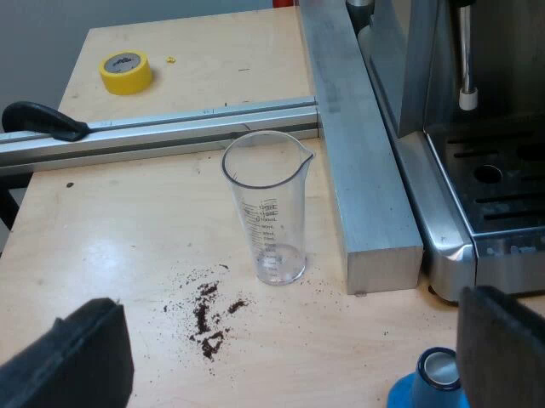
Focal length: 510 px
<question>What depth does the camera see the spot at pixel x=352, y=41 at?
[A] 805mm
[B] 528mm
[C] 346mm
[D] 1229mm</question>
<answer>B</answer>
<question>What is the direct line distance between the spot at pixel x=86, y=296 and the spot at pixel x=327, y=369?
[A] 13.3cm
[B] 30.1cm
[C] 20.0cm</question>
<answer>C</answer>
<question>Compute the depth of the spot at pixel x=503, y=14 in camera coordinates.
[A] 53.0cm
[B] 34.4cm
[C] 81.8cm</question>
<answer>B</answer>
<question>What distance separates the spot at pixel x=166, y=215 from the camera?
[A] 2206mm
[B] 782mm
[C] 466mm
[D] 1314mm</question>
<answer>C</answer>
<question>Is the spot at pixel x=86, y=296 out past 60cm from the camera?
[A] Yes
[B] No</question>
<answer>B</answer>
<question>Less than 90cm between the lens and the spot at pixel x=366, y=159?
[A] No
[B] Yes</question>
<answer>B</answer>
